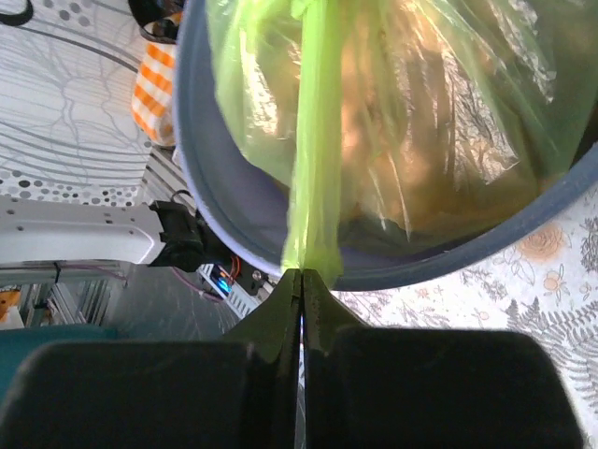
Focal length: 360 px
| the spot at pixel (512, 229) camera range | 14cm. |
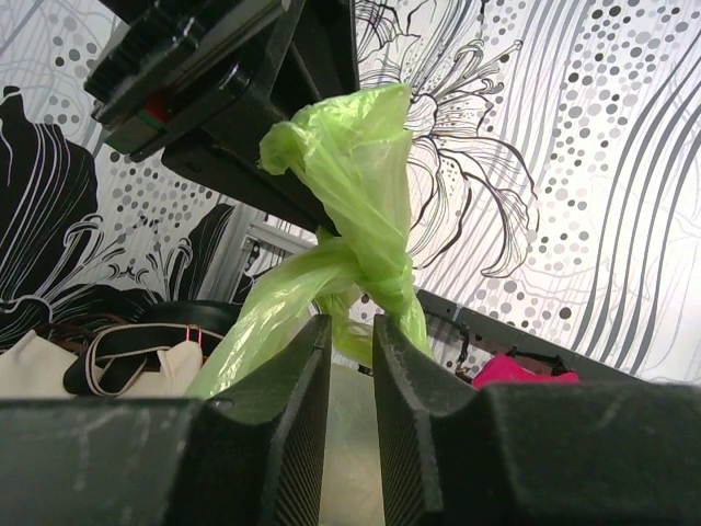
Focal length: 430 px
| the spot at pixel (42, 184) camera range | 52cm. |
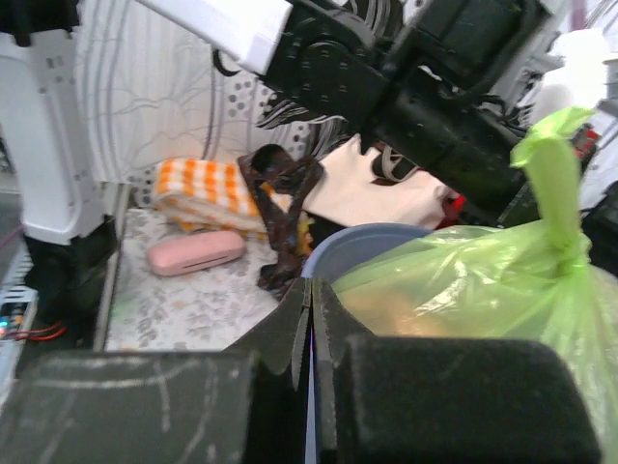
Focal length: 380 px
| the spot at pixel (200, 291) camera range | 59cm. |
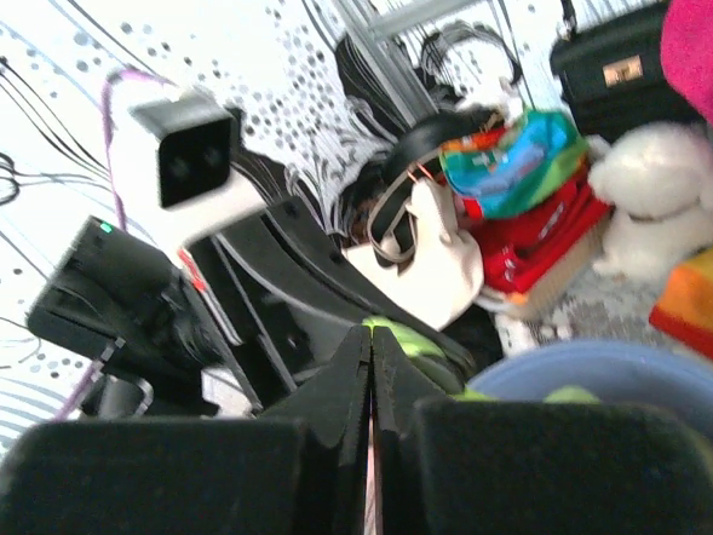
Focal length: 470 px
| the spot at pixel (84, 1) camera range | 60cm. |
